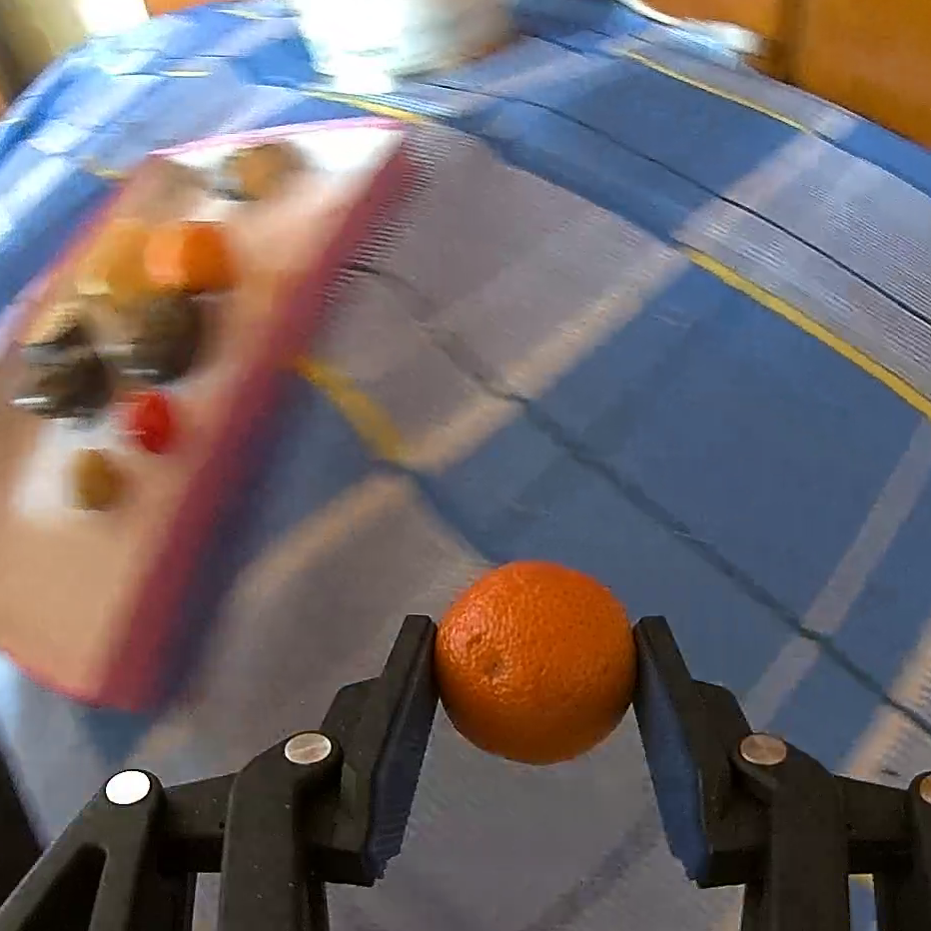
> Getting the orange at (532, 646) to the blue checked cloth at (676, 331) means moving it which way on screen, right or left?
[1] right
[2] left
1
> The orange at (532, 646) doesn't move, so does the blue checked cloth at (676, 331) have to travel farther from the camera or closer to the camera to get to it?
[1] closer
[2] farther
1
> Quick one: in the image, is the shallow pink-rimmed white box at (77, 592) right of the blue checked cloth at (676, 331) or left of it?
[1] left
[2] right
1
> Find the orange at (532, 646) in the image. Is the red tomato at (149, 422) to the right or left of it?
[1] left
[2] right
1
